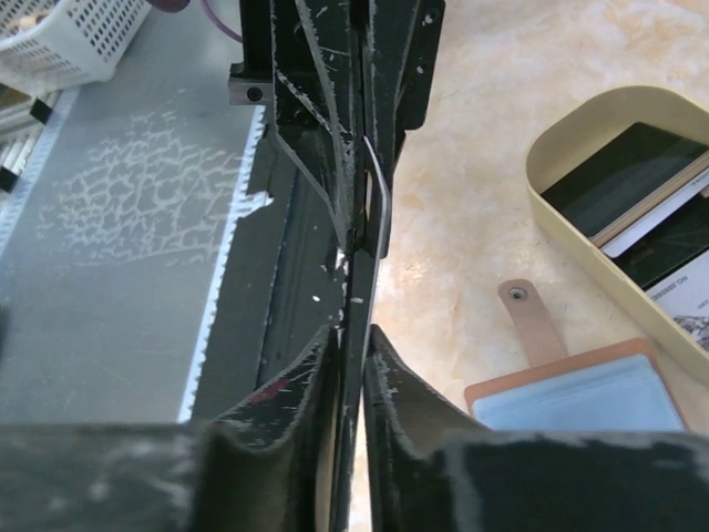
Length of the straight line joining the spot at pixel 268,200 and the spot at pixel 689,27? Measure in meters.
0.347 m.
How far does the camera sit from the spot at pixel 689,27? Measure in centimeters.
33.5 cm.
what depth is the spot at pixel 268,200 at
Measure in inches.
16.8 in.
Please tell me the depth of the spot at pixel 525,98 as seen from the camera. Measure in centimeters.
36.8 cm.
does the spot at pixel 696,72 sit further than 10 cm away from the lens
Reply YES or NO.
YES.
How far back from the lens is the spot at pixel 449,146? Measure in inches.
14.9 in.
